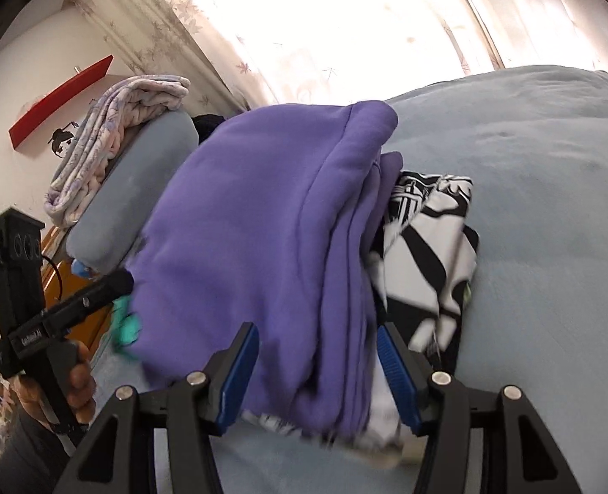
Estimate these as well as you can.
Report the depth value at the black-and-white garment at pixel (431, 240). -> Estimated at 0.162m.
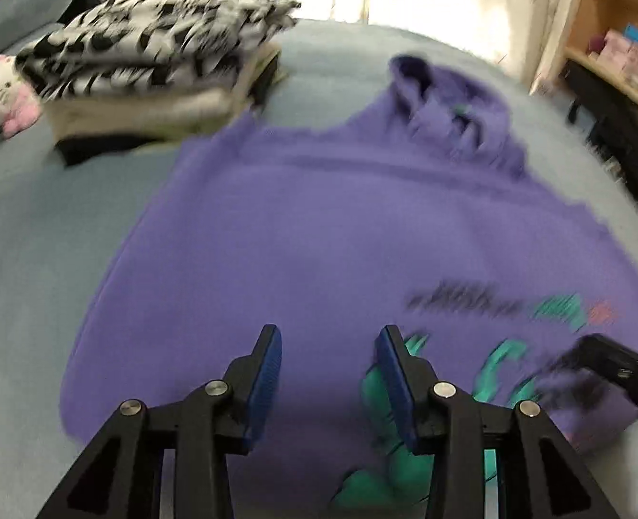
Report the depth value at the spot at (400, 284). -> Estimated at 0.150m.
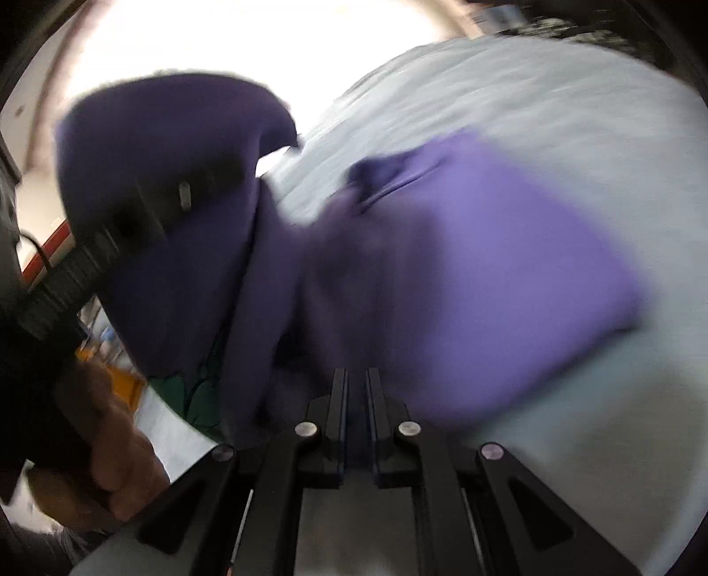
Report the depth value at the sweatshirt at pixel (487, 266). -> Estimated at 0.141m.
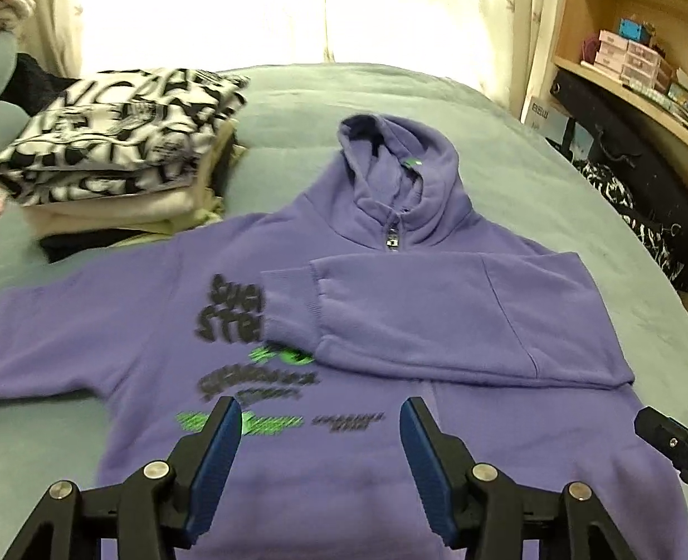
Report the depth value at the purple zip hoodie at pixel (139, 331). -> Estimated at 0.259m.
